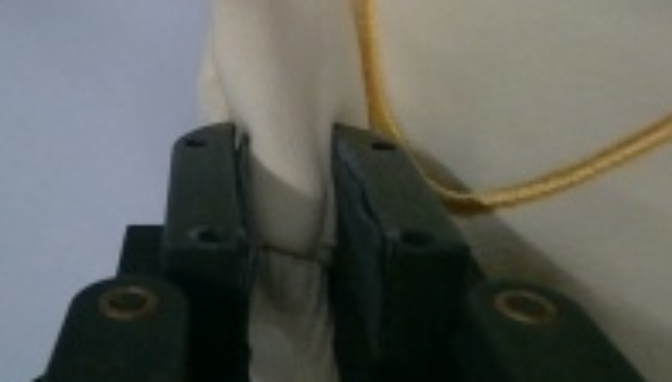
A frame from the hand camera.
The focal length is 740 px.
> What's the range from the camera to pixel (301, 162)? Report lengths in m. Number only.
0.096
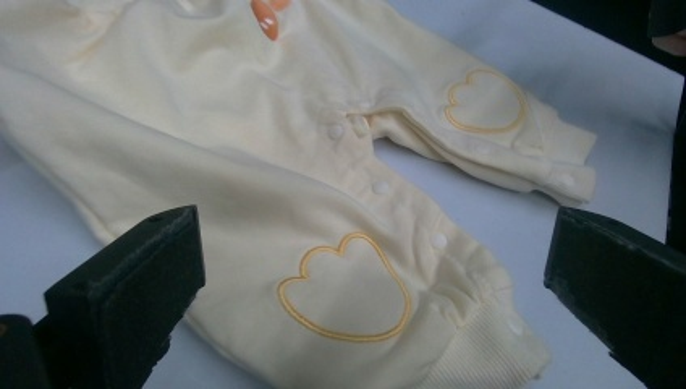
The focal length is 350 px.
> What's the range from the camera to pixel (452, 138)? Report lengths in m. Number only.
0.255
